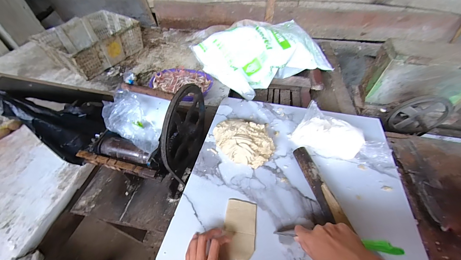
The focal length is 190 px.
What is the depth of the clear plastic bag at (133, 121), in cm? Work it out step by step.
Endpoints: (104, 102), (159, 135)
Real span ≈ 17.7 cm
Span in the image = √((159 − 104)² + (135 − 102)²) = 64 px
Distance from the camera = focal length × real span / span in the image = 190 × 17.7 / 64 = 52.5 cm
